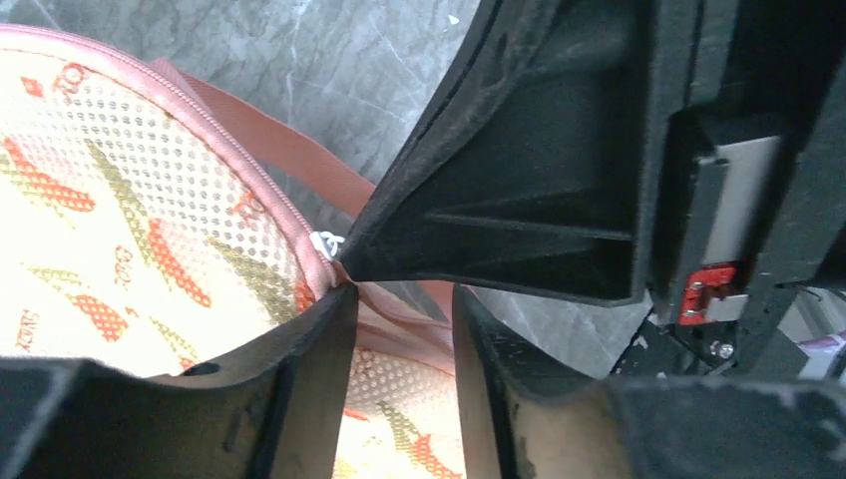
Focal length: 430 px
I need the approach-axis distance from the fingertips to the pink strap @ column 277, row 145.
[1] 20.3 cm [2] 5.0 cm [3] 10.1 cm [4] 2.5 cm
3
How far left/right must the TCP travel to sit in line with the pink strap @ column 277, row 145?
[1] right: 7.1 cm [2] left: 7.1 cm
2
The bag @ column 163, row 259: left or right of the hand?
[1] left [2] right
1
